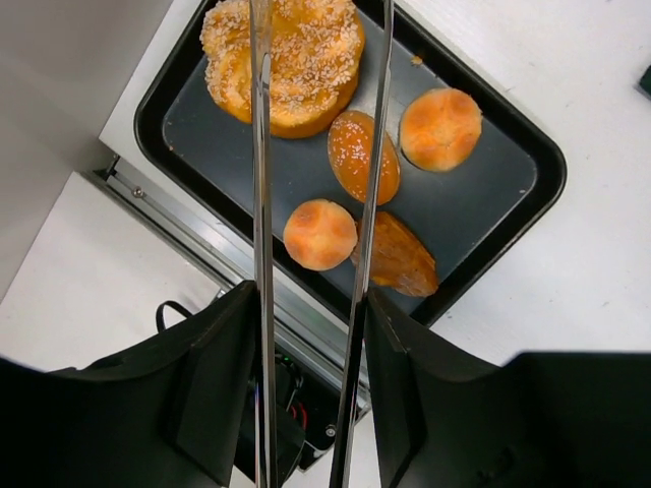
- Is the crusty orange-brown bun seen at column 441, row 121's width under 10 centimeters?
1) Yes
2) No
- 1
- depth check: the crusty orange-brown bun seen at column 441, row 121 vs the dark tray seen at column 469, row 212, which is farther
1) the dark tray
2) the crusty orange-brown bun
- 1
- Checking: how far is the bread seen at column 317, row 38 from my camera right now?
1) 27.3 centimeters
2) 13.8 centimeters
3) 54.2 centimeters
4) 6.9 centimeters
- 1
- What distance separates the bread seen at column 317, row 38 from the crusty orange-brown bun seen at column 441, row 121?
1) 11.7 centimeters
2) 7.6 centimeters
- 1
